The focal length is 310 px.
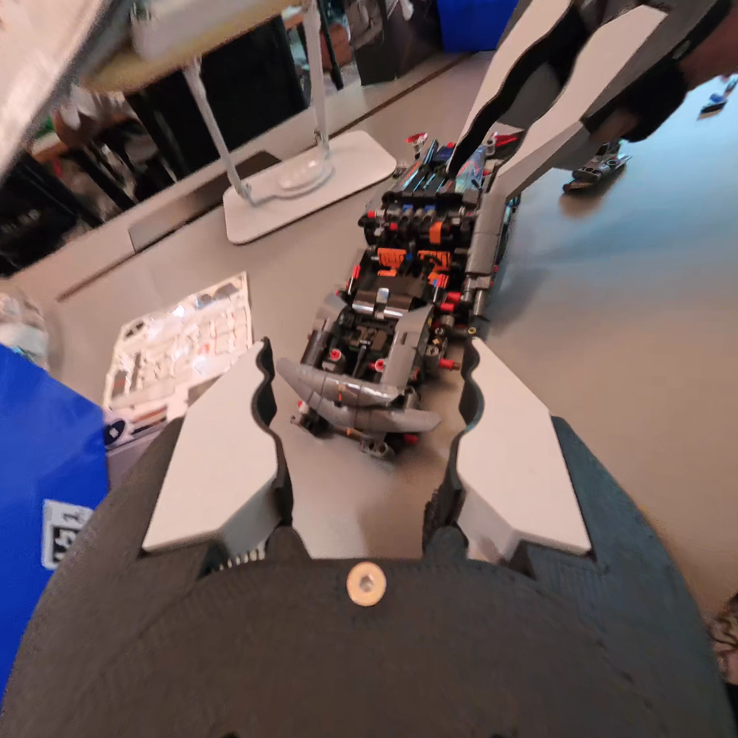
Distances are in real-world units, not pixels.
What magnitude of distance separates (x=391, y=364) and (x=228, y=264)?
0.280 metres

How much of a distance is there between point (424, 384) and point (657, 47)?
187mm

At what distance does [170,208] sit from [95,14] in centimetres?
31.8

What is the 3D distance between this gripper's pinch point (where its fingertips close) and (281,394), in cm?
11.3

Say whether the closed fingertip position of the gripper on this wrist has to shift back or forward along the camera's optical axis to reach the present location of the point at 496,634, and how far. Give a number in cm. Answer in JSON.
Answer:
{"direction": "back", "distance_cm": 10.8}

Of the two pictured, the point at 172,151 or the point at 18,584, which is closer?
the point at 18,584

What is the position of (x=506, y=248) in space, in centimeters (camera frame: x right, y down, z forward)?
(11.4, -10.0, 25.6)

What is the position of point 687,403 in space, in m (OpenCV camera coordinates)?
(0.167, 0.018, 0.163)

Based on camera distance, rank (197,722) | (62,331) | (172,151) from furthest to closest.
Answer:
(172,151), (62,331), (197,722)

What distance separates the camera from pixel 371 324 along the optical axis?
0.670 ft

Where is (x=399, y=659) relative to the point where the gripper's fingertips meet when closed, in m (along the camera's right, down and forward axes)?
(0.004, 0.055, -0.110)

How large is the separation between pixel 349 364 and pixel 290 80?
3.767ft

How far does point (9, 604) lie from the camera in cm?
13.3

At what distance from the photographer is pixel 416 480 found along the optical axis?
177 mm

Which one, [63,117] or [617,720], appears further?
[63,117]

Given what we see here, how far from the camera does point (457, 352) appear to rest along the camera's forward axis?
21.6 cm

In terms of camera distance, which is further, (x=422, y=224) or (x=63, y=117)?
(x=63, y=117)

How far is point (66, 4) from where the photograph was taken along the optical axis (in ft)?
0.667

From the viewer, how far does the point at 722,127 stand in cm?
26.7

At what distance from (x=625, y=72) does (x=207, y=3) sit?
11.86 inches

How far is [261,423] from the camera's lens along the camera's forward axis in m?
0.092

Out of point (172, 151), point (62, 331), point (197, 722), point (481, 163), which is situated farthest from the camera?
point (172, 151)

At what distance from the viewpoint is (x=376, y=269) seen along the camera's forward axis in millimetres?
252

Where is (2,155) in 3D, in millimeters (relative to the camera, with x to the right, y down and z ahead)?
(-252, -147, 213)

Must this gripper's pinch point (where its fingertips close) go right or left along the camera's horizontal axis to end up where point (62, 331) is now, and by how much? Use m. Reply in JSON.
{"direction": "left", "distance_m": 0.368}

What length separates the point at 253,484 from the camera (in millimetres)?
69

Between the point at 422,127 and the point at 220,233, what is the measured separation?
305 mm
